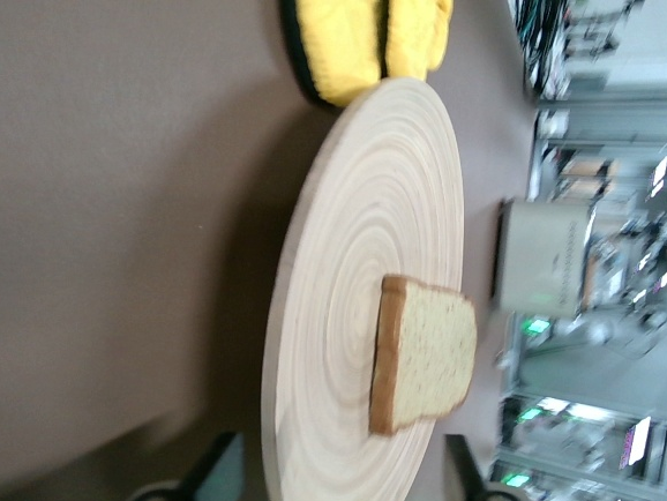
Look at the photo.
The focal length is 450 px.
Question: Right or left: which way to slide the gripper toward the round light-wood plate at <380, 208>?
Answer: right

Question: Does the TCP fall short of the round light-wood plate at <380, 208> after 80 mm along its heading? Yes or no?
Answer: yes

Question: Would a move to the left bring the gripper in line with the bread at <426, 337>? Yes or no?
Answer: no

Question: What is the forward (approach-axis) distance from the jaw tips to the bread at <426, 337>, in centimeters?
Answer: 20.3 cm

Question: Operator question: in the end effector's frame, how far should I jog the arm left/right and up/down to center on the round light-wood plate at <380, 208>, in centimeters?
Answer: right by 1.6 cm, up by 9.9 cm

